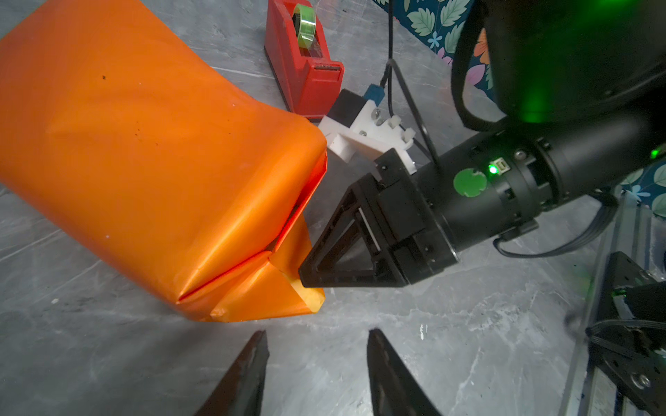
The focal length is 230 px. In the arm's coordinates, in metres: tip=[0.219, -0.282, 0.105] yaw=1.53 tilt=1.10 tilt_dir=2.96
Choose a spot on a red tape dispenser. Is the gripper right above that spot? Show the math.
Red tape dispenser: pixel (308, 75)
Going straight down, the gripper lands at: (289, 359)
Error right in the picture ≈ -0.008 m (measured parallel to the ground, though from here the point appears right of the landing spot)
Error up in the picture ≈ 0.241 m
Picture right, in the arm's axes = (cos(yaw), sin(yaw)) = (cos(1.53), sin(1.53)) = (0.041, 0.999)
Picture up, in the arm's axes = (-sin(yaw), cos(yaw)) = (-0.999, 0.041)
Move = error right × picture right + error up × picture up = -0.008 × (0.041, 0.999) + 0.241 × (-0.999, 0.041) = (-0.241, 0.002) m
Target = tip + move = (0.219, -0.282) + (-0.241, 0.002) = (-0.022, -0.280) m
Length of the move = √((-0.241)² + 0.002²) = 0.241 m
Lined up (within 0.02 m)? 0.241 ≥ 0.02, so no
